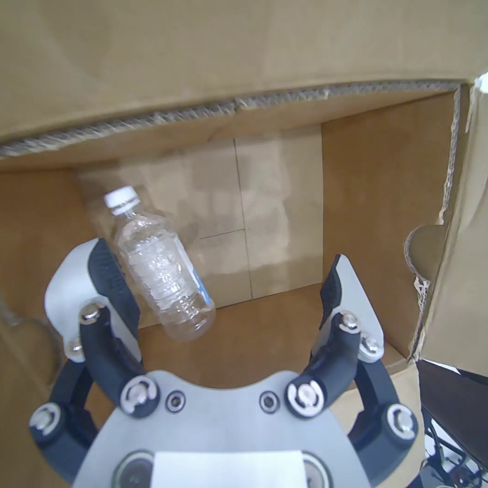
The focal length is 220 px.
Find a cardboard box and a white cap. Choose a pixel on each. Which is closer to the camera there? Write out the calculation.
Cardboard box: at (248, 172), depth ≈ 26.8 cm
White cap: at (123, 198), depth ≈ 21.1 cm
Comparison: 21.1 < 26.8
Closer to the camera: white cap
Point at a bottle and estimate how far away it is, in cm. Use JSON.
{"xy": [157, 261], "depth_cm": 22.7}
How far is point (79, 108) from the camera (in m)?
0.08
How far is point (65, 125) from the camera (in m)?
0.09
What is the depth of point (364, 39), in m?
0.08
